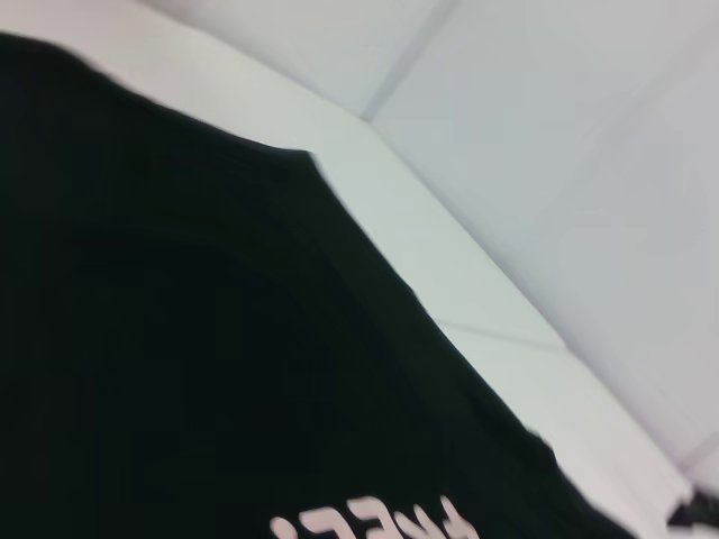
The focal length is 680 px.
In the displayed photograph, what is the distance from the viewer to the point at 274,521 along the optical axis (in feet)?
1.056

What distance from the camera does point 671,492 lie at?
75.3 cm

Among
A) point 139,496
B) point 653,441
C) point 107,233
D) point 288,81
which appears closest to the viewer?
point 139,496

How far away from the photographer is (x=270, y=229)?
22.53 inches

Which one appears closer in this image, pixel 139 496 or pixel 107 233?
pixel 139 496

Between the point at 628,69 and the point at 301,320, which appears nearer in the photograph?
the point at 301,320

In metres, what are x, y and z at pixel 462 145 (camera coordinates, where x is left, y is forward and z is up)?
(-0.172, 1.068, 0.199)

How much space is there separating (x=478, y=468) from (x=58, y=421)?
30.6 cm

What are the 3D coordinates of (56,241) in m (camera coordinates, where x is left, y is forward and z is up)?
(0.161, 0.376, 0.017)

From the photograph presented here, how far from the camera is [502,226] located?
1.017 metres

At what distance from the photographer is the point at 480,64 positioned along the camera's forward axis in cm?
105.9

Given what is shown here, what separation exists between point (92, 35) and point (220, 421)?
0.480 metres

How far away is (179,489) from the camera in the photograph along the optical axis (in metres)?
0.299

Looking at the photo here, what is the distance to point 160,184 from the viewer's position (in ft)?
1.670

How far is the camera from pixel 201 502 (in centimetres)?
30.1

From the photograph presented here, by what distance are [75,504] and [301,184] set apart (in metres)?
0.481

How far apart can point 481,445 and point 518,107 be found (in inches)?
25.04

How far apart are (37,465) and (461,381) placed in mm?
390

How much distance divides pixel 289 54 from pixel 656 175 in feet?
1.808

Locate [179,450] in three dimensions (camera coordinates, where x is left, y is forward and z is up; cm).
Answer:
(7.9, 31.6, -8.2)

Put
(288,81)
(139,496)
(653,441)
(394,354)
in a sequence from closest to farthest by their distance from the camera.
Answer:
(139,496) < (394,354) < (653,441) < (288,81)

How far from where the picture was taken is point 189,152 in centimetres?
59.2

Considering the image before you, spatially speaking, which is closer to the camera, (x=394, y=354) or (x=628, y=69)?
(x=394, y=354)
